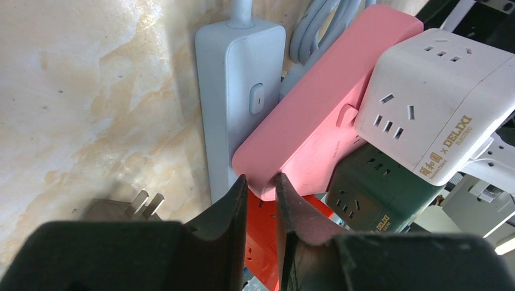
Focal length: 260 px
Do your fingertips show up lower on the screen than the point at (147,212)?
no
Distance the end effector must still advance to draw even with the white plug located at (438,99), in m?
0.010 m
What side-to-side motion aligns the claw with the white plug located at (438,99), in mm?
right 80 mm
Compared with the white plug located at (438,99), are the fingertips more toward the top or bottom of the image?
bottom
